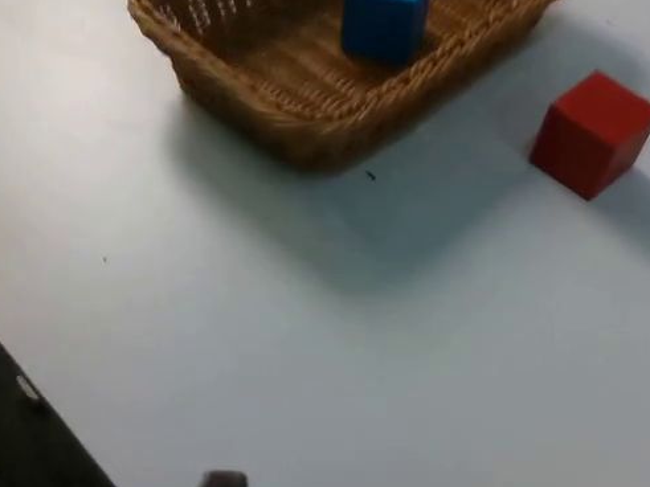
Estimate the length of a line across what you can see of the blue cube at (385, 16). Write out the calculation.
Real size ≈ 5.5 cm
Endpoints: (343, 13), (423, 20)
Size in pixels = √((423 − 343)² + (20 − 13)²) = 80 px
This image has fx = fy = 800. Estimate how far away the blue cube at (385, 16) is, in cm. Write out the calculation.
Distance = focal length × real size ÷ size in pixels = 800 × 5.5 ÷ 80 = 55.0 cm
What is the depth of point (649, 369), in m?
0.442
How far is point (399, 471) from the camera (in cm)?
40.6
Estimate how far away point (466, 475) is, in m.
0.405
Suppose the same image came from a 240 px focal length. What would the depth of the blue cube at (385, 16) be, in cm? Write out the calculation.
Distance = focal length × real size ÷ size in pixels = 240 × 5.5 ÷ 80 = 16.5 cm
